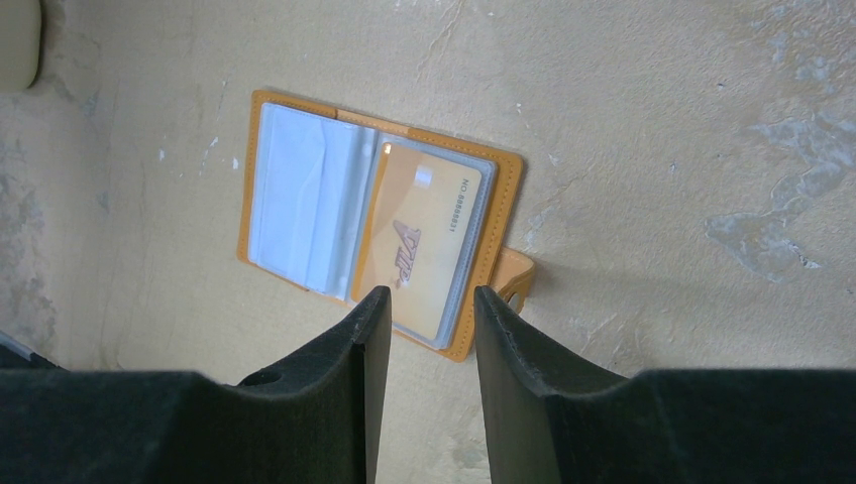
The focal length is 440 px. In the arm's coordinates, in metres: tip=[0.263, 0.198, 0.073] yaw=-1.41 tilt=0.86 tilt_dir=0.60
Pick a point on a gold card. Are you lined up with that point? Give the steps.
Gold card: at (426, 187)
Spot straight below the gripper: (491, 265)
Offset right in the image ≈ -0.033 m
Offset up in the image ≈ 0.037 m
Image right, in the arm's axes = (cos(yaw), sin(yaw)) = (cos(-1.41), sin(-1.41)) = (0.160, -0.987)
Image up, in the arm's axes = (-sin(yaw), cos(yaw)) = (0.987, 0.160)
Move = offset right × image right + offset up × image up = -0.033 × (0.160, -0.987) + 0.037 × (0.987, 0.160) = (0.031, 0.038) m
New position = tip + move = (0.263, 0.198) + (0.031, 0.038) = (0.294, 0.236) m
Distance to move = √(0.031² + 0.038²) = 0.049 m
Lined up (within 0.02 m)? 0.049 ≥ 0.02, so no
